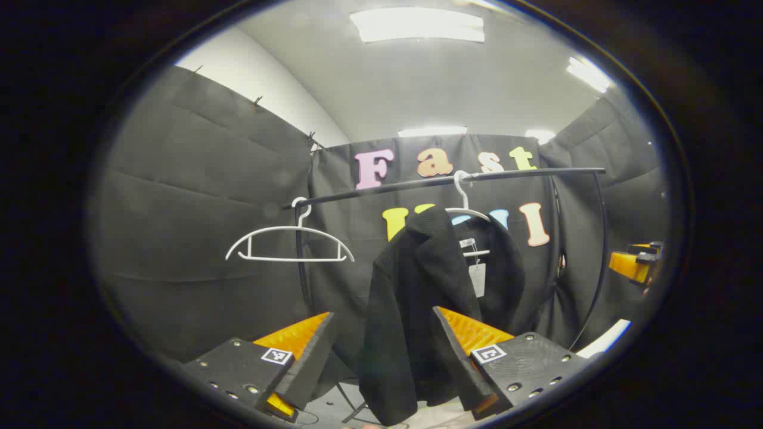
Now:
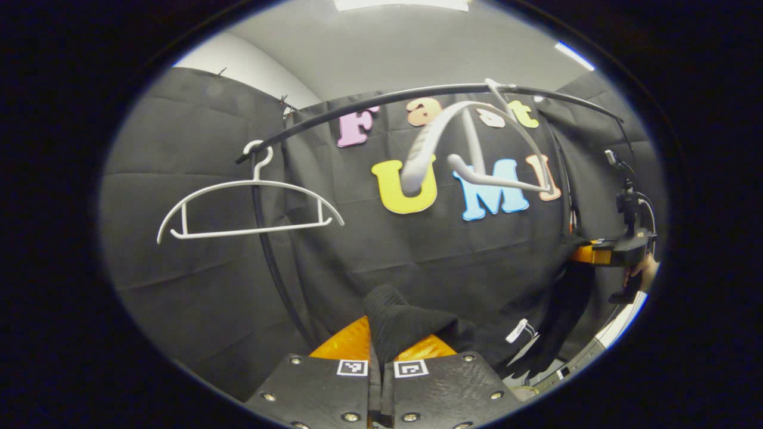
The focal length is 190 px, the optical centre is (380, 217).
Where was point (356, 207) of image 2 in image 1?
[366, 245]
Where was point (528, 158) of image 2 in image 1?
[521, 207]
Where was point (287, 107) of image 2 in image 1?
[314, 144]
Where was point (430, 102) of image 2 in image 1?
[438, 152]
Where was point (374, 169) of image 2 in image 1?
[385, 214]
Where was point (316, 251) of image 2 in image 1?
[328, 276]
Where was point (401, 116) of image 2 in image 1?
[412, 166]
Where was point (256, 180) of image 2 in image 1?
[300, 227]
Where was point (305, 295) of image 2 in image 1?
[313, 311]
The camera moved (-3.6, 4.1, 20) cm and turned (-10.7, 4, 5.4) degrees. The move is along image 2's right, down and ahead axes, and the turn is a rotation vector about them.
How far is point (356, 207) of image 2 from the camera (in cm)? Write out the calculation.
Match in image 1: (366, 245)
Lens distortion: small
Without the rotation = (366, 245) rotated by (10.7, -4, -5.4) degrees = (354, 211)
Disparity in y = 211 - 207 = 4 px, too small to triangulate
Depth by eye: about 95.5 cm
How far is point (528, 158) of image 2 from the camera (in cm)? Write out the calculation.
Match in image 1: (521, 207)
Lens distortion: too large to triangulate
Depth by eye: about 82.4 cm
